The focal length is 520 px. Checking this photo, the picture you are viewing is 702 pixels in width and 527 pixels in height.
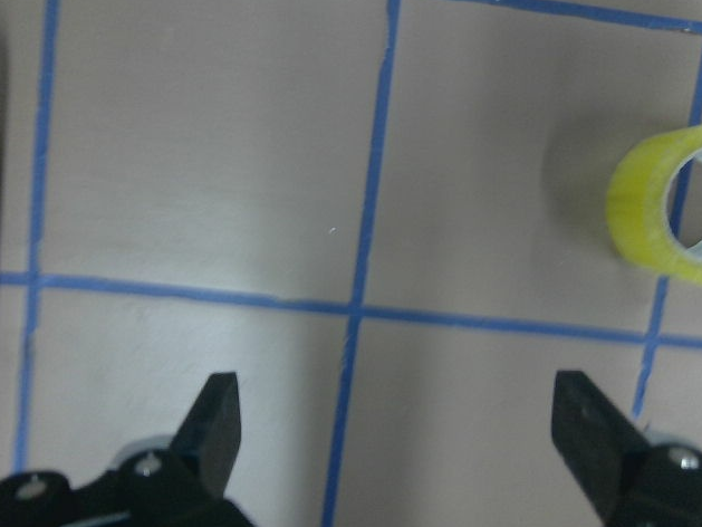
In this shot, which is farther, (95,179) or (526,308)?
(526,308)

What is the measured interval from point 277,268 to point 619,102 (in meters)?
0.29

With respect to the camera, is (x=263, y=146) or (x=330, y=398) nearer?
(x=263, y=146)

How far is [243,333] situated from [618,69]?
344mm

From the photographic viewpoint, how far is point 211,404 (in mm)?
126

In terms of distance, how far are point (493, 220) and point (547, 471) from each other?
0.21 m

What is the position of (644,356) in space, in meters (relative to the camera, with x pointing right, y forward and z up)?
(0.235, 0.415, -0.075)

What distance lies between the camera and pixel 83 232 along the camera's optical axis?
38.3cm

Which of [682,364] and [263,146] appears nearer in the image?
[263,146]

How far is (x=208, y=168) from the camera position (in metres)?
0.38

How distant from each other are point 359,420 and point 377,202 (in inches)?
6.70

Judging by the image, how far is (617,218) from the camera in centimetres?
37.8

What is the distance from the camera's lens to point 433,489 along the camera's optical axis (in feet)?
1.38

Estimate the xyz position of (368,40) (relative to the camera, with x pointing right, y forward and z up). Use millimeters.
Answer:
(13, 376, 161)

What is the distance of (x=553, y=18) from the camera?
0.38 m

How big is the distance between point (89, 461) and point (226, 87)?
0.988ft

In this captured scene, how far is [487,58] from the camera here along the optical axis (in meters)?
0.38

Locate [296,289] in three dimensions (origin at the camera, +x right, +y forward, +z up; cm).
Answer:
(-4.1, 39.6, -2.0)

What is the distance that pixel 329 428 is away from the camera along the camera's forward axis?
0.41 m

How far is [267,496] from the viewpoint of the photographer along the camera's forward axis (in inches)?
16.29

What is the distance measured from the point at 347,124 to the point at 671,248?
0.787 ft
